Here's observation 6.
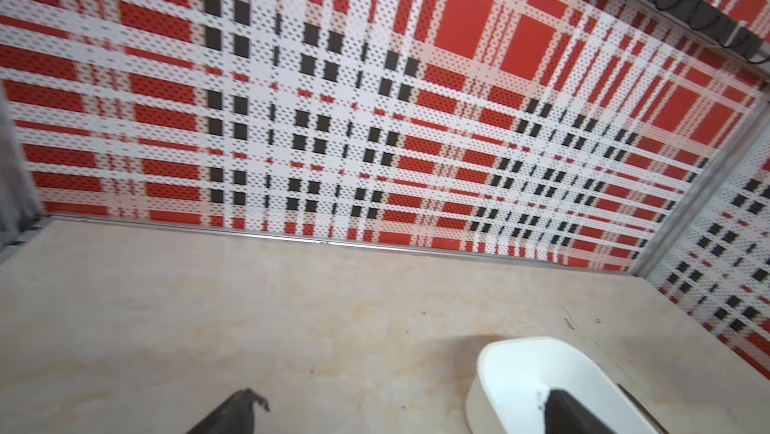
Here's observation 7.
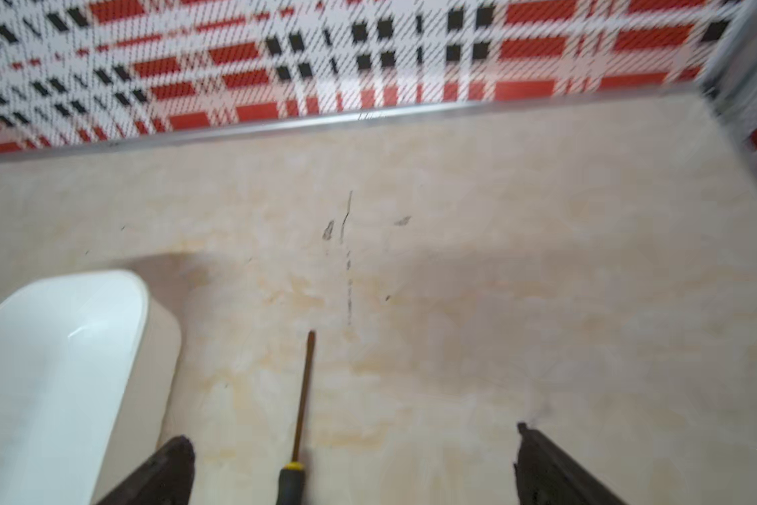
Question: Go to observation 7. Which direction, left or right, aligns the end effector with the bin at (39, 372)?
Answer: Left

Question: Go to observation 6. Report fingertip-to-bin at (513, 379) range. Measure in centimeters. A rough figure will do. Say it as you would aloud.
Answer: Thirty-two centimetres

